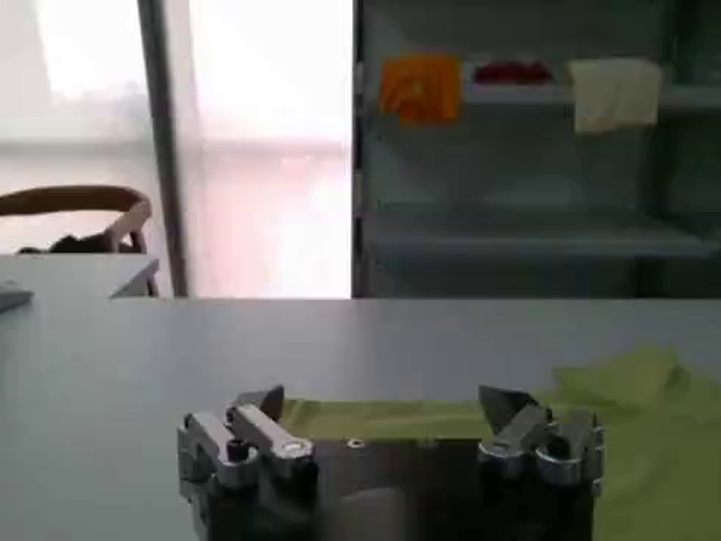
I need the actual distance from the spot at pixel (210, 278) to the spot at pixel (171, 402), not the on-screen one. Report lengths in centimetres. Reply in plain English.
The distance from the spot at pixel (210, 278) to the spot at pixel (171, 402) is 148.4 cm.
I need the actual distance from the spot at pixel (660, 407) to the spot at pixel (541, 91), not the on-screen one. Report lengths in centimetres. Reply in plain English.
The distance from the spot at pixel (660, 407) to the spot at pixel (541, 91) is 87.7 cm.
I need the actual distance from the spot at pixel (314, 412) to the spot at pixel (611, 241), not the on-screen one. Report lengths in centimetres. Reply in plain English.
The distance from the spot at pixel (314, 412) to the spot at pixel (611, 241) is 104.8 cm.
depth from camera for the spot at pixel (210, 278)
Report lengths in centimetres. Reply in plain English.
The spot at pixel (210, 278) lies at roughly 187.3 cm from the camera.
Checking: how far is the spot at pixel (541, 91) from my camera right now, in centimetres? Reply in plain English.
The range from the camera to the spot at pixel (541, 91) is 112.5 cm.
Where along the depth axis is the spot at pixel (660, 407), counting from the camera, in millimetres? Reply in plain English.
Seen from the camera, the spot at pixel (660, 407) lies at a depth of 447 mm.
